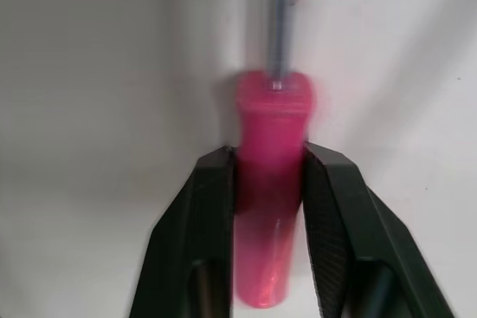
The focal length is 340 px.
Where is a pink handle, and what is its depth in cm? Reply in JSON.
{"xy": [274, 117], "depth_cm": 8.1}
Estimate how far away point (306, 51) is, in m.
0.081
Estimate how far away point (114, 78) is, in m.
0.087
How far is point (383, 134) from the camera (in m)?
0.094
